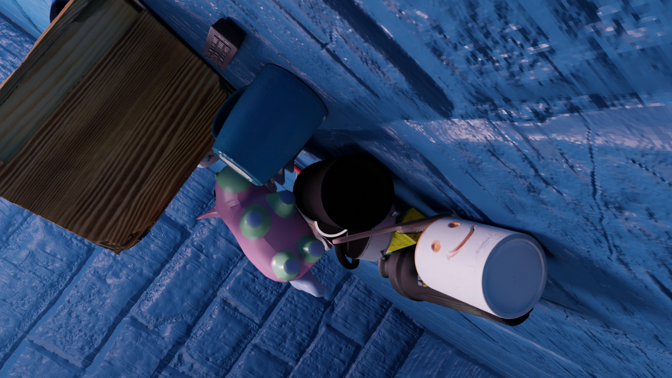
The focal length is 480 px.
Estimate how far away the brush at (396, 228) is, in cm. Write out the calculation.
Edges: (331, 241), (451, 216)
Physical size across the view ≈ 13.9 cm
Size in pixels = sqrt((451 - 331)^2 + (241 - 216)^2) = 123 px
Distance = focal length * physical size / size in pixels = 480 * 13.9 / 123 = 54.2 cm
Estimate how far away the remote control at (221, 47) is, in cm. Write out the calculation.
Edges: (235, 23), (209, 60)
Physical size across the view ≈ 4.7 cm
Size in pixels = sqrt((235 - 209)^2 + (60 - 23)^2) = 45 px
Distance = focal length * physical size / size in pixels = 480 * 4.7 / 45 = 50.1 cm
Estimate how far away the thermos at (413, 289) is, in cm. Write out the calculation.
Edges: (391, 253), (516, 325)
Physical size across the view ≈ 19.2 cm
Size in pixels = sqrt((516 - 391)^2 + (325 - 253)^2) = 144 px
Distance = focal length * physical size / size in pixels = 480 * 19.2 / 144 = 64.0 cm
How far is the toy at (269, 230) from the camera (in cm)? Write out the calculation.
Edges: (216, 173), (321, 296)
Physical size across the view ≈ 22.4 cm
Size in pixels = sqrt((321 - 216)^2 + (296 - 173)^2) = 162 px
Distance = focal length * physical size / size in pixels = 480 * 22.4 / 162 = 66.4 cm
